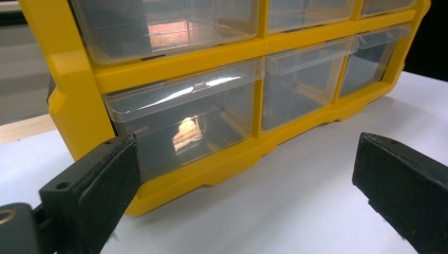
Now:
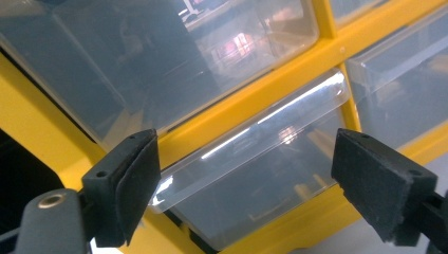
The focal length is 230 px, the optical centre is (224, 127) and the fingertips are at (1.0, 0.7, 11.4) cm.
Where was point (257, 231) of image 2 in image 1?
[175, 171]
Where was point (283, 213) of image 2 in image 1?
[197, 159]
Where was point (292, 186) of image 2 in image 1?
[206, 144]
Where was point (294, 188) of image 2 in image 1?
[207, 145]
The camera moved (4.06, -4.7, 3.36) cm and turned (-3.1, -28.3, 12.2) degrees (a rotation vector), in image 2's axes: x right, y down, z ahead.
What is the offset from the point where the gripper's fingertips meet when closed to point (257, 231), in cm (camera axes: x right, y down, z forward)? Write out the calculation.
Match in image 1: (175, 171)
Lens distortion: small
Corrected for the turn = (175, 171) rotated by (3.1, 28.3, -12.2) degrees = (300, 156)
Shift in y = 156 - 231 = -75 px
Pixels from centre = 156 - 127 = 29 px
Depth = (focal length * move down - pixels from centre * move ahead) / shift = (230 * (-4.7) - 29 * 3.36) / (-75) = (-1081 - 97.44) / (-75) = -1178.44 / (-75) = 15.7 cm
Right of the camera = (x - centre x) * depth / focal length = (257 - 224) * 15.7 / 230 = 2.3 cm
Down from the camera = (y - centre y) * depth / focal length = (231 - 127) * 15.7 / 230 = 7.1 cm
From the fingertips = (right, down, depth) - fingertips = (2.3, 7.1, 15.7) - (1.0, 0.7, 11.4) = (1.3, 6.4, 4.3) cm
Is that point where the fingertips would close? no
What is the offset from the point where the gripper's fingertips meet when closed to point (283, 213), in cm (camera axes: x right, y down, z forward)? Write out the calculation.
Match in image 1: (197, 159)
Lens distortion: small
Corrected for the turn = (197, 159) rotated by (3.1, 28.3, -12.2) degrees = (321, 141)
Shift in y = 141 - 213 = -72 px
Pixels from centre = 141 - 127 = 14 px
Depth = (focal length * move down - pixels from centre * move ahead) / shift = (230 * (-4.7) - 14 * 3.36) / (-72) = (-1081 - 47.04) / (-72) = -1128.04 / (-72) = 15.7 cm
Right of the camera = (x - centre x) * depth / focal length = (283 - 224) * 15.7 / 230 = 4.0 cm
Down from the camera = (y - centre y) * depth / focal length = (213 - 127) * 15.7 / 230 = 5.9 cm
From the fingertips = (right, down, depth) - fingertips = (4.0, 5.9, 15.7) - (1.0, 0.7, 11.4) = (3.0, 5.2, 4.3) cm
Is that point where the fingertips would close? no
